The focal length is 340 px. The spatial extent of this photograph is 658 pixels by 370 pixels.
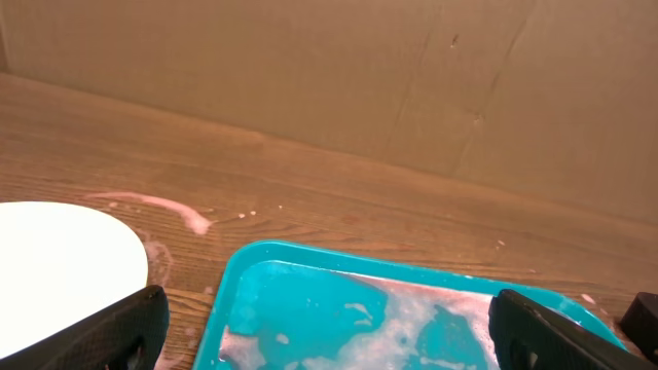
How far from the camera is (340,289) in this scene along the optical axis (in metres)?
0.328

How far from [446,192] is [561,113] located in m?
0.267

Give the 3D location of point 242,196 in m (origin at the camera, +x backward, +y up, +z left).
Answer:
(-0.423, -0.013, 0.112)

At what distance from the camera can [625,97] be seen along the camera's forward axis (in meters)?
0.601

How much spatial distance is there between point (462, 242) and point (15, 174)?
53.7 cm

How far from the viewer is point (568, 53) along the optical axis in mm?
562

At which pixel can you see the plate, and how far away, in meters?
(62, 268), 0.261 meters

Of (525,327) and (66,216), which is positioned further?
(66,216)

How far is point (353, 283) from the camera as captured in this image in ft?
1.114

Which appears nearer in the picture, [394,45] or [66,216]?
[66,216]

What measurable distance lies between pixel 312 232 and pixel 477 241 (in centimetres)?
24.9

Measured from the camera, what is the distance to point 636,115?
618 mm

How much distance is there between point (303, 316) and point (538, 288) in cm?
31.4

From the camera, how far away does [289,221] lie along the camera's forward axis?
404 mm

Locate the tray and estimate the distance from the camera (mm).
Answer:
(309, 309), 298 mm

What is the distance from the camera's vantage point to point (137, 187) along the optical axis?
15.04 inches

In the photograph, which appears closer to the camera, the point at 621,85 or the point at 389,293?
the point at 389,293

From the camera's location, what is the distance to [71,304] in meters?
0.240

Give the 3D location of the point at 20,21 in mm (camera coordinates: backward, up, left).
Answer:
(-520, 259, 486)
